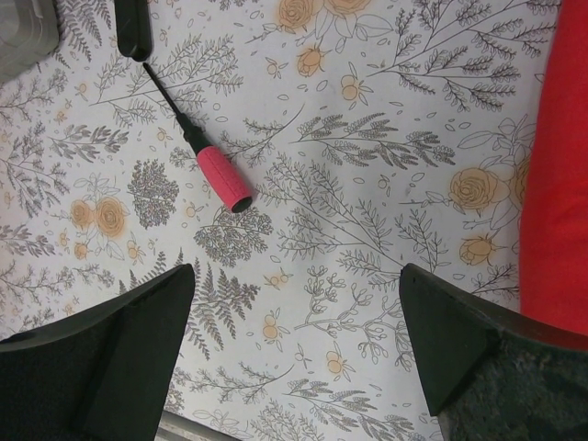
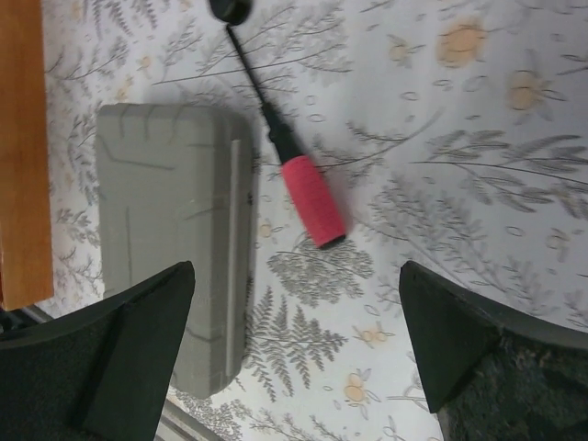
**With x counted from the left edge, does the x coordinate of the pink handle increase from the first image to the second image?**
yes

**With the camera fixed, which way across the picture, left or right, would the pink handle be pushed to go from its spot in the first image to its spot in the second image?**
right

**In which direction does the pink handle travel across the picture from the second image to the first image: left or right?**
left

